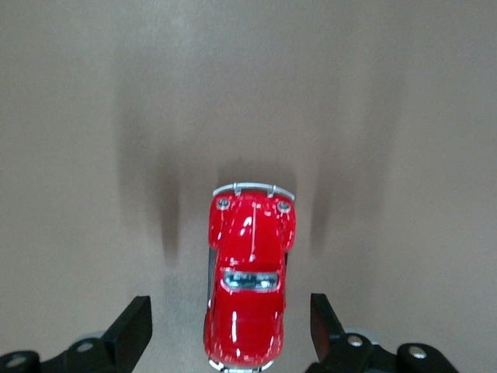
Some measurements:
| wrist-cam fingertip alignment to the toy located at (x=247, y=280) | 9 millimeters to the right / 19 millimeters up |
